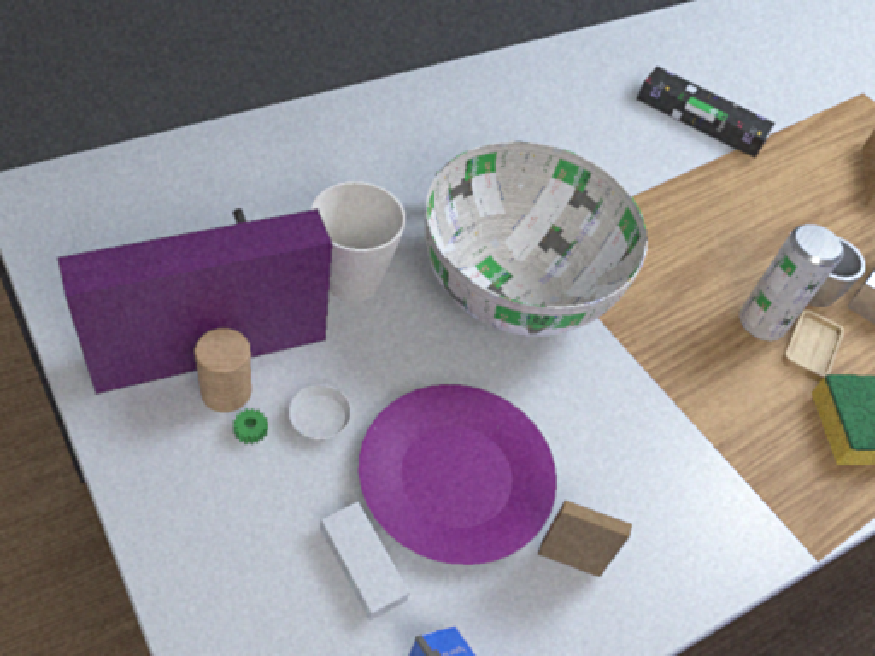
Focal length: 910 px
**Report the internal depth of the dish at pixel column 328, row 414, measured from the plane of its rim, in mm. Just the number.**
9

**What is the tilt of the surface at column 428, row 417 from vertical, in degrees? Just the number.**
69

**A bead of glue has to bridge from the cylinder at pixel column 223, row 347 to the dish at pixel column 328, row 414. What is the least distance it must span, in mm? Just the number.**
39

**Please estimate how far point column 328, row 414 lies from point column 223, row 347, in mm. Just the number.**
119

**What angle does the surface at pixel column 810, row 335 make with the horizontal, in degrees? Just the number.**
0

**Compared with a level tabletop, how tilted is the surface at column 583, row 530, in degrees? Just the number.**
89

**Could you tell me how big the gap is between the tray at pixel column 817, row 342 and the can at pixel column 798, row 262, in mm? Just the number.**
7

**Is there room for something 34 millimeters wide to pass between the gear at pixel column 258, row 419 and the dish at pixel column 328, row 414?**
no

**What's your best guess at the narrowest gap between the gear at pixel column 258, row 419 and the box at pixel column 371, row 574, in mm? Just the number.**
99

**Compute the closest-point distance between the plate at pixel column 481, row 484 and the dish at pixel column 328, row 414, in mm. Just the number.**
19

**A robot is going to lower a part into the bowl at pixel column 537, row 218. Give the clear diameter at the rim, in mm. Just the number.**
215

